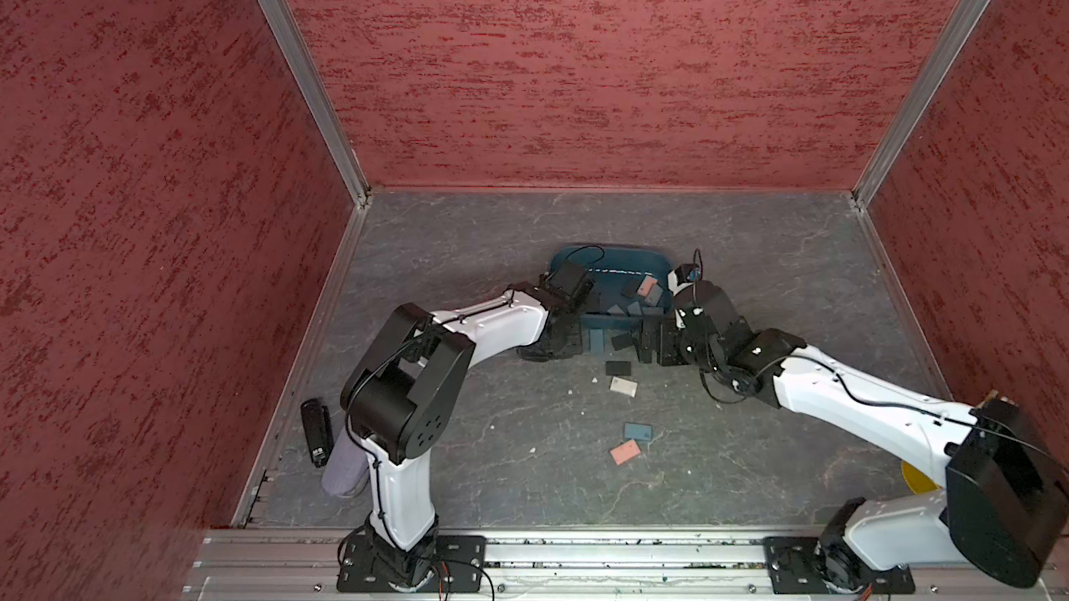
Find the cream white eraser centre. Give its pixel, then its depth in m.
(622, 384), 0.930 m
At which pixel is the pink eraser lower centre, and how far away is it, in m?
(629, 450), 0.854 m
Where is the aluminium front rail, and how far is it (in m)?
(523, 568), 0.766 m
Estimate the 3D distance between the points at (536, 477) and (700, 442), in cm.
27.4
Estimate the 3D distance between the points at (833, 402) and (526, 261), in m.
0.70
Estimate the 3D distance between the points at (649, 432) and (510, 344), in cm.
35.9
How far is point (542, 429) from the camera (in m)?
0.88
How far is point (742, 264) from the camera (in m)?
1.11
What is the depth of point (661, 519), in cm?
79.9
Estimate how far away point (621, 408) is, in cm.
90.5
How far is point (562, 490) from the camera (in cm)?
82.4
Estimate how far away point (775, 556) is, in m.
0.76
